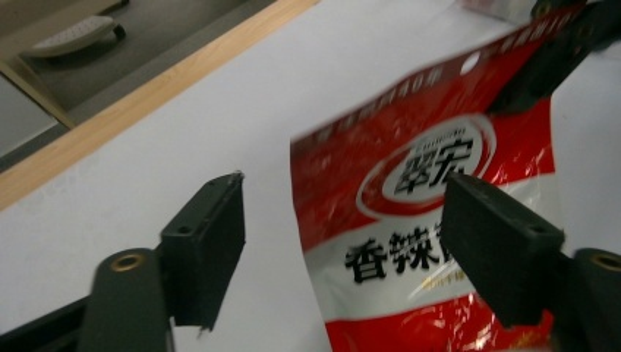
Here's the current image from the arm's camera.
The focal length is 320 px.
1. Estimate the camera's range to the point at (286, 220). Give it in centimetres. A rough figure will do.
About 28 centimetres
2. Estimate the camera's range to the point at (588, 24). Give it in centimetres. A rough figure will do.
About 13 centimetres
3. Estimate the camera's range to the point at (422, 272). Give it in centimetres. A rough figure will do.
About 19 centimetres
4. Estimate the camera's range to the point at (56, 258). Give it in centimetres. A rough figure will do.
About 29 centimetres
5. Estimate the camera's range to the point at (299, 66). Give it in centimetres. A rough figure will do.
About 39 centimetres
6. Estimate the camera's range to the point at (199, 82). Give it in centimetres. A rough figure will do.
About 40 centimetres
